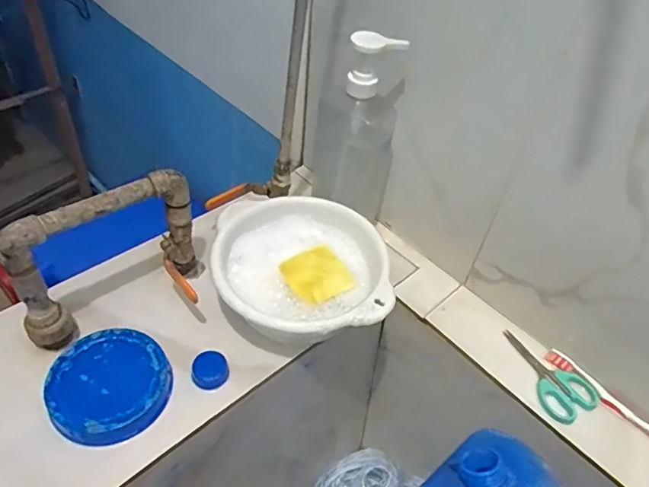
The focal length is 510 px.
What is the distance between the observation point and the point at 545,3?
490 millimetres

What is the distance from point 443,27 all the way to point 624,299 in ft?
1.137

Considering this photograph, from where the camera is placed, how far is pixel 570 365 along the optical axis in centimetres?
61.5

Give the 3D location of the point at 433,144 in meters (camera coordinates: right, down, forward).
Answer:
(0.134, -0.122, 0.629)

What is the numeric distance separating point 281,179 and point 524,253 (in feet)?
1.045

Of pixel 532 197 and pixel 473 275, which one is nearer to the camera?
pixel 532 197

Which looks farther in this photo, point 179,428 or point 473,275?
point 473,275

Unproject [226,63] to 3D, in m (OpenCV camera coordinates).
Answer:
(-0.334, -0.615, 1.756)

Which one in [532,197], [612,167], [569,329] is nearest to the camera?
[612,167]

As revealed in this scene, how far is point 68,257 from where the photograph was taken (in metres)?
0.966

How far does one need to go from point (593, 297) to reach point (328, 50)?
1.482ft

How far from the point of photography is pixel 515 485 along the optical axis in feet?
1.355

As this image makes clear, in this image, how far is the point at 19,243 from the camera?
0.478 m

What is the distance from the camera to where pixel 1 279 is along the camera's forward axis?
3.564 feet

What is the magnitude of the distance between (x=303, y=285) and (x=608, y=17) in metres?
0.404

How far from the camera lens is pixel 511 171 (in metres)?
0.568

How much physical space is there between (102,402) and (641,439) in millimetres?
573

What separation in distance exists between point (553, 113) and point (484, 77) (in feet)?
0.291

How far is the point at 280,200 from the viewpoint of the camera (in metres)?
0.676

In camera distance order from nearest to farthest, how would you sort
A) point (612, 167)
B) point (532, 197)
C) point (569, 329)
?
point (612, 167) → point (532, 197) → point (569, 329)

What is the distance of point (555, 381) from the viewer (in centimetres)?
59.5

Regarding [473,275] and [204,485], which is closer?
[204,485]

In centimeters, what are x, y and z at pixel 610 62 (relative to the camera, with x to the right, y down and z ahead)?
(24.8, -15.7, 44.5)
